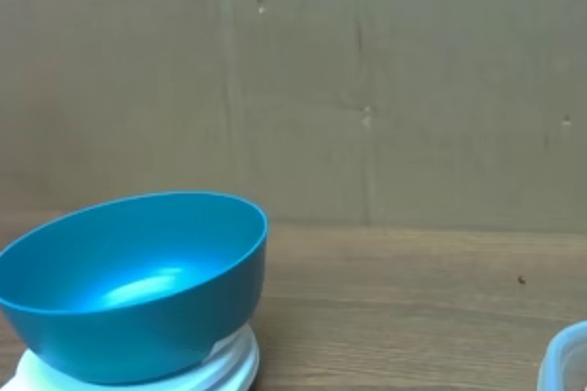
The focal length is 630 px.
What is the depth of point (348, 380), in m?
0.419
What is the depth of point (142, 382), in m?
0.358
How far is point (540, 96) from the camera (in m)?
0.566
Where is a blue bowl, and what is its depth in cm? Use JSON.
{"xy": [123, 284], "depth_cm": 45.1}
